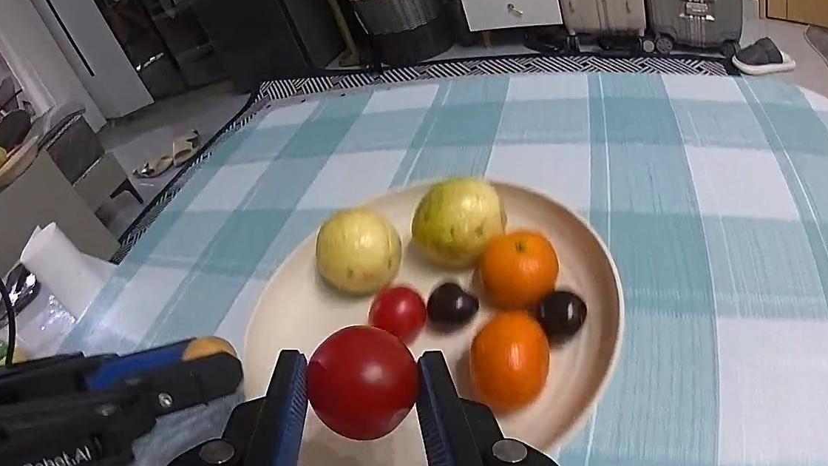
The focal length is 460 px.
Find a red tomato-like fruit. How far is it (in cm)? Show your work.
Pixel: (361, 376)
Opposite edges: (322, 342), (401, 421)
Apparent size = sqrt((401 - 322)^2 + (421 - 342)^2) = 112 px
Real size ≈ 2.9 cm
Depth = focal length * real size / apparent size = 460 * 2.9 / 112 = 11.9 cm
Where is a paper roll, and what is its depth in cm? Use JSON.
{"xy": [73, 276], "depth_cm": 52.8}
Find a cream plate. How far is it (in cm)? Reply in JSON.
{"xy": [295, 313], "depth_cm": 27.1}
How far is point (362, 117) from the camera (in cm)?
44.7
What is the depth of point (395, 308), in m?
0.221
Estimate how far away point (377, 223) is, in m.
0.248
